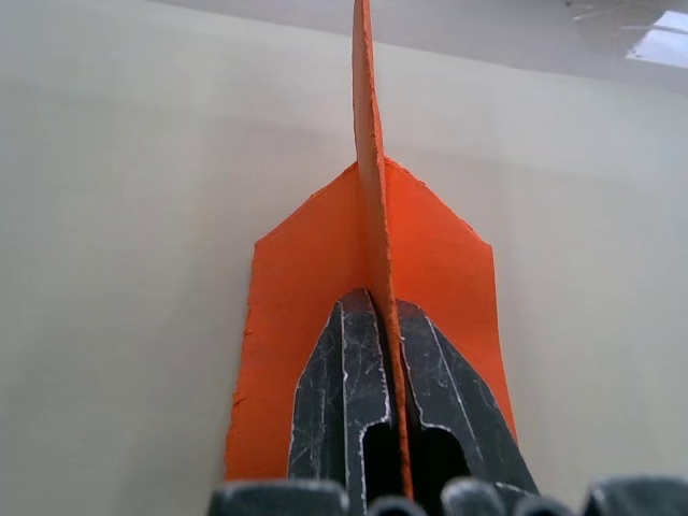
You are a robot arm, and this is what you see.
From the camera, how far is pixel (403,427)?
6.2 centimetres
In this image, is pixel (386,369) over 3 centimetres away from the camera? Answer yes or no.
Yes
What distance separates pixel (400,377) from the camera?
6.5 centimetres
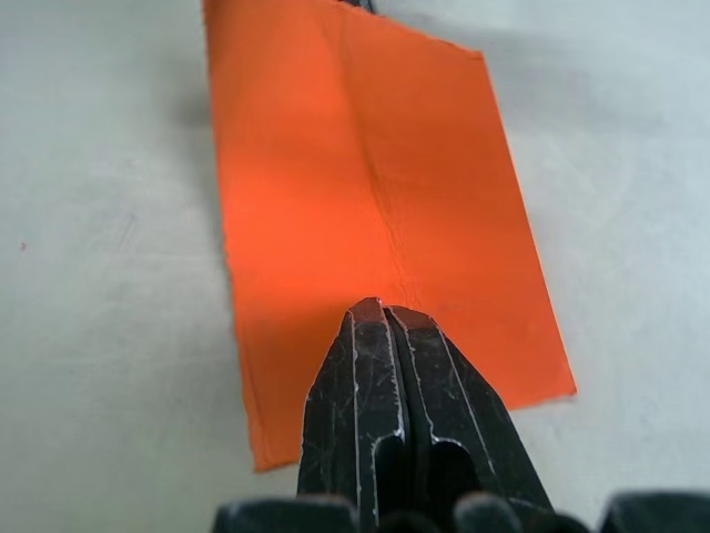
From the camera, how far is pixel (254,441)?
9.6 centimetres
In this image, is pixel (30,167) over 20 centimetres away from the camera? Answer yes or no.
No
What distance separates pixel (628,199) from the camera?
14.9 centimetres
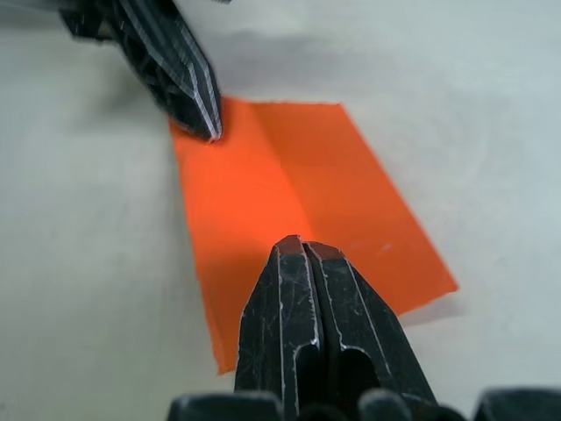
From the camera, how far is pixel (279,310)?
6.5 centimetres
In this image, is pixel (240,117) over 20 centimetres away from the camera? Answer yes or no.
No
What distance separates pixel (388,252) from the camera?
11.6 centimetres
